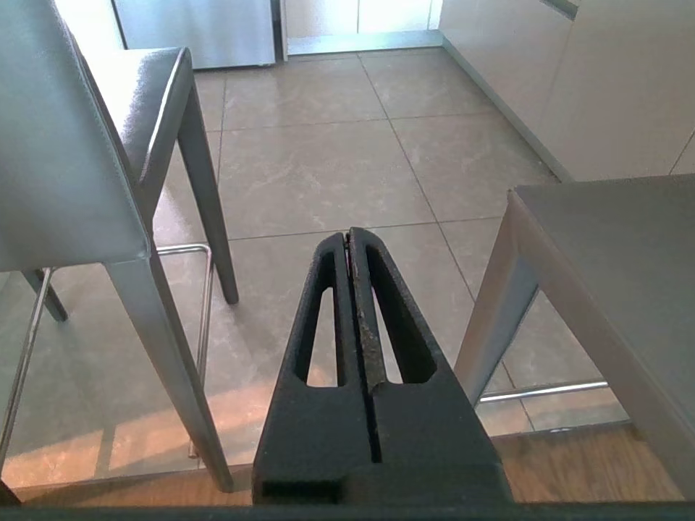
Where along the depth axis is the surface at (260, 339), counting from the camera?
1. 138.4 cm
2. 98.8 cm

2

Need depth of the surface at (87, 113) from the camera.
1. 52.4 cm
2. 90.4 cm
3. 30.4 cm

3

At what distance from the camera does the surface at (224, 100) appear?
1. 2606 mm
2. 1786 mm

2

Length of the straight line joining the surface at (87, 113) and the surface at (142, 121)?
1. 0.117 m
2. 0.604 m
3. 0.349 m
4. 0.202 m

4

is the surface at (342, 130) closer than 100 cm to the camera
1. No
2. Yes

1

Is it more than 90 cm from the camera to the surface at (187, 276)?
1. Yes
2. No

1

